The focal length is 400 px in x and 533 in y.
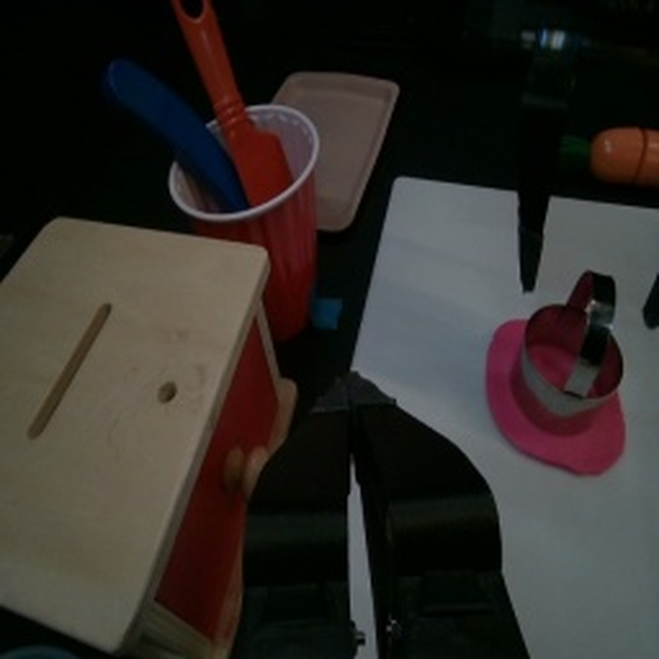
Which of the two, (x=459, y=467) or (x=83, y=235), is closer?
(x=459, y=467)

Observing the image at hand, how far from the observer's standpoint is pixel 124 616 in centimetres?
13.3

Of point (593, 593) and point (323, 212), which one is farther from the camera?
point (323, 212)

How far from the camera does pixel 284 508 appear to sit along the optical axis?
7.5 cm

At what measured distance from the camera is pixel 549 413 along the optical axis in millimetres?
236

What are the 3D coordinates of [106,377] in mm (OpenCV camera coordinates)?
(-100, 15, 179)

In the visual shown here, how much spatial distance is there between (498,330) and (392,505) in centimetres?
24.0

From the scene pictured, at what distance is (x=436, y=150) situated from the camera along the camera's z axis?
1.346ft

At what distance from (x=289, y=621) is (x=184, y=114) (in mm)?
244

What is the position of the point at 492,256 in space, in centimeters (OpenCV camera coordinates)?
(13.5, -4.6, 33.1)

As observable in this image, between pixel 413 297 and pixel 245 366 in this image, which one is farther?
pixel 413 297

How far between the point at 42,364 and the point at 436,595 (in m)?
0.193

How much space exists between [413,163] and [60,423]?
1.130 ft

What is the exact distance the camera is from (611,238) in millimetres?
328

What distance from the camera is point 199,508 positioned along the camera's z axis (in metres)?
0.177

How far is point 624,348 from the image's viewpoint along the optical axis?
27.7 cm

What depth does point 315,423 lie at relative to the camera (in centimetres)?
10.7

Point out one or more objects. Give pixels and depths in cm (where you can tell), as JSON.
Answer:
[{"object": "wooden box", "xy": [114, 387], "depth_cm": 17.6}, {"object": "red cup", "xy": [258, 207]}]
